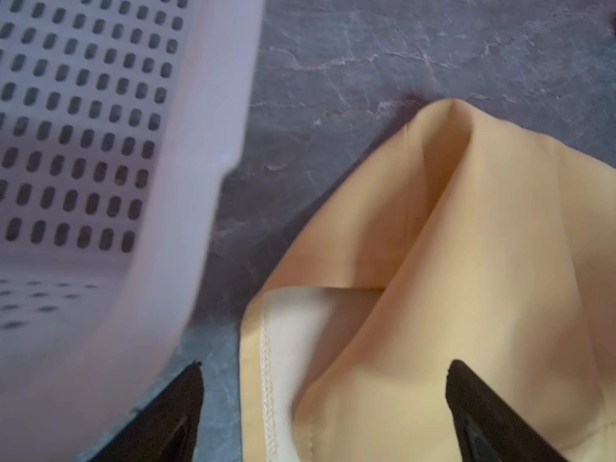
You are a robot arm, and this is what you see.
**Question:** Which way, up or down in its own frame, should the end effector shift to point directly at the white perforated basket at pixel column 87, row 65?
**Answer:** up

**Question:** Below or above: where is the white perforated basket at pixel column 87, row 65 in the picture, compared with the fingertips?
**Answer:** above

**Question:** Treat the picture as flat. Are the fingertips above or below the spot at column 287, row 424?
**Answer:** above

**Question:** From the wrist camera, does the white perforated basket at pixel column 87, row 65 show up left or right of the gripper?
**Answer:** left

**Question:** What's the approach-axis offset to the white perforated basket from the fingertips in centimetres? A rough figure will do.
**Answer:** 11

